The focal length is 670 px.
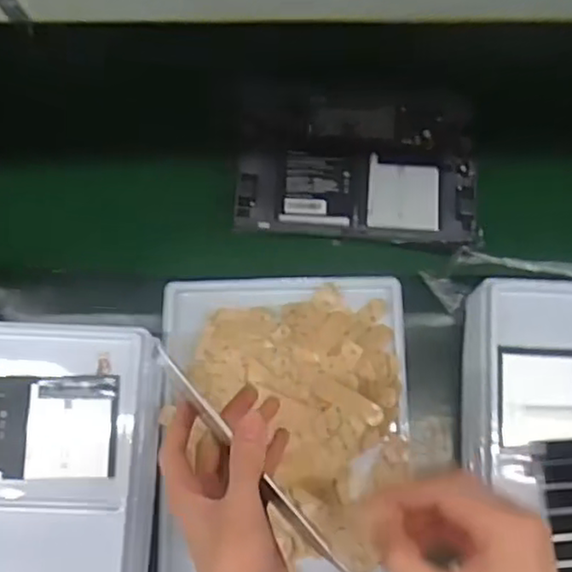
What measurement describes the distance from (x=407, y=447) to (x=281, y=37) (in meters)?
0.463

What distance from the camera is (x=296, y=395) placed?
25.86 inches

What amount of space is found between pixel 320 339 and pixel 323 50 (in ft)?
1.064

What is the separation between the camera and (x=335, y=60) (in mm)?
749

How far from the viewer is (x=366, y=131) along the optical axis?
29.09 inches

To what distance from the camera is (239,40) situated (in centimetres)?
75.1

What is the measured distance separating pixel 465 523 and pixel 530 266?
41.8 centimetres

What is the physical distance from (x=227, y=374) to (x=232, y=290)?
90 millimetres

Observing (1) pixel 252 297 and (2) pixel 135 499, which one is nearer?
(2) pixel 135 499

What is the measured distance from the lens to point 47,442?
23.63 inches

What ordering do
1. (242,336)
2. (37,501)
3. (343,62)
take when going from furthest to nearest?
(343,62) > (242,336) > (37,501)

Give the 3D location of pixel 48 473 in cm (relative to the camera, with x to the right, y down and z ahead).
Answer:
(-20.9, 16.5, 59.3)

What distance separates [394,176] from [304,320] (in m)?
0.186

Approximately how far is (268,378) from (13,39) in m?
0.454

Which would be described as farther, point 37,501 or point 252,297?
point 252,297

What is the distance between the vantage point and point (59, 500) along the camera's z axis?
589mm

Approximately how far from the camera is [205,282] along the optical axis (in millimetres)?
706

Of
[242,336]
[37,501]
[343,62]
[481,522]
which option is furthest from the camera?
[343,62]

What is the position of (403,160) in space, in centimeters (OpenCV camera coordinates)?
(12.9, -13.7, 72.9)

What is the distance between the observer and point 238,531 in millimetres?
372

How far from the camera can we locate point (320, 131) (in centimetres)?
74.2

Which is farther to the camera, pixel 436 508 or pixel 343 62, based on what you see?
pixel 343 62

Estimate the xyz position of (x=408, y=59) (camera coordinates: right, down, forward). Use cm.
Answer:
(13.6, -25.1, 74.1)
